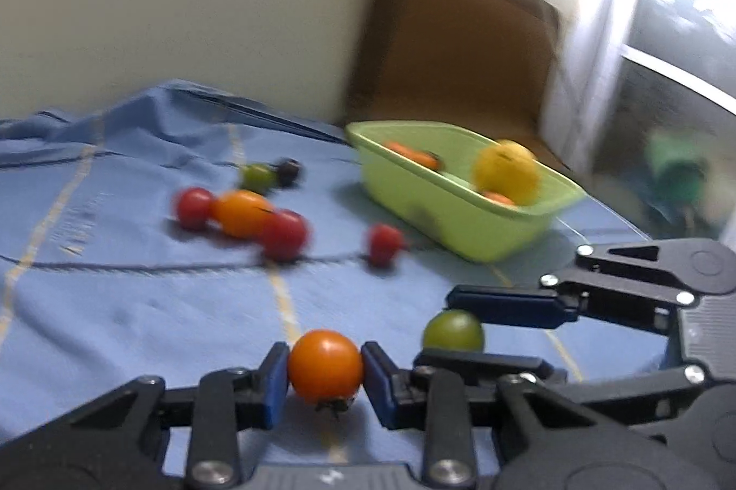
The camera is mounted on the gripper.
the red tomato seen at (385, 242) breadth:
2.2 centimeters
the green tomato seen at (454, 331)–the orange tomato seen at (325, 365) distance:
5.2 centimeters
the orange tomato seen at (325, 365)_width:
2.7 centimeters
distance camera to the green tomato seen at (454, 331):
14.7 centimeters
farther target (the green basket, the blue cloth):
the green basket
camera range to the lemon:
31.2 centimeters
